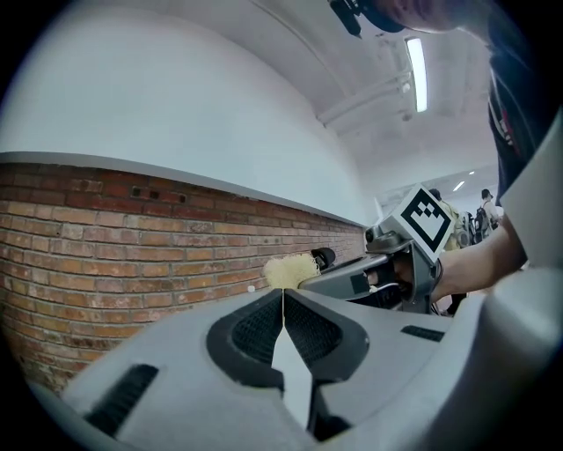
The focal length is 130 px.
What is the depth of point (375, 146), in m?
2.566
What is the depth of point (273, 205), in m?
0.865
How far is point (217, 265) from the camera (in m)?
0.552
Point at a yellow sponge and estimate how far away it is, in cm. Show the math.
Pixel: (288, 271)
Edge pixels: (265, 277), (317, 267)
Apparent size = √((317 − 265)² + (277 − 267)²) = 53 px
Real size ≈ 6.7 cm
Depth = focal length × real size ÷ apparent size = 130 × 6.7 ÷ 53 = 16.4 cm
